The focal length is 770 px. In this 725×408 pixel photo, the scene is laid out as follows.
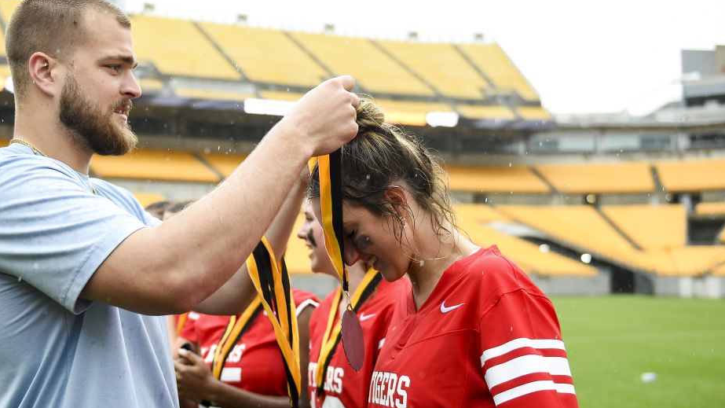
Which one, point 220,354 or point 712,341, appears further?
point 712,341

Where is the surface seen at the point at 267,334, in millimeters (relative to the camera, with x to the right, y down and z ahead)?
(-478, 656, 3835)

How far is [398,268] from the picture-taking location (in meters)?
2.06

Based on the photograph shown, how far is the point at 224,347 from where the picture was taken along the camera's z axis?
12.6 feet

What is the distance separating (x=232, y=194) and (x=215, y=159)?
103ft

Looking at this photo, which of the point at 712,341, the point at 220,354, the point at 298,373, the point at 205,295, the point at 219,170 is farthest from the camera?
the point at 219,170

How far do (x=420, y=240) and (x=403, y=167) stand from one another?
0.20 meters

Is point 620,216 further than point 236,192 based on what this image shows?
Yes

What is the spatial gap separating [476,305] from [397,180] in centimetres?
40

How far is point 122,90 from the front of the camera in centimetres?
175

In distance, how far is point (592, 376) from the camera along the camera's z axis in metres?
12.9

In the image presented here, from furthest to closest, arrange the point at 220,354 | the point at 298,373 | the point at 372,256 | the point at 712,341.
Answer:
the point at 712,341 > the point at 220,354 > the point at 298,373 > the point at 372,256

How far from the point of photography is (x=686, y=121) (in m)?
40.7

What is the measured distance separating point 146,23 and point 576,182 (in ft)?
75.6

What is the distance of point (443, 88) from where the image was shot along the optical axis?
40030mm

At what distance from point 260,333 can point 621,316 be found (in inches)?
770

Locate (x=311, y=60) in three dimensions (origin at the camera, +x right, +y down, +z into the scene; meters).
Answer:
(-2.53, -7.06, 38.24)

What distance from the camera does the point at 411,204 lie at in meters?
2.04

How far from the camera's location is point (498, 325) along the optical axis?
1.72m

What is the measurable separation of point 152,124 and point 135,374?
31.7m

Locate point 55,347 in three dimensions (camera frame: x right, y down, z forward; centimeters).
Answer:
(-60, 28, 147)

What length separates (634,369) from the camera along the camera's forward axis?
13580 millimetres
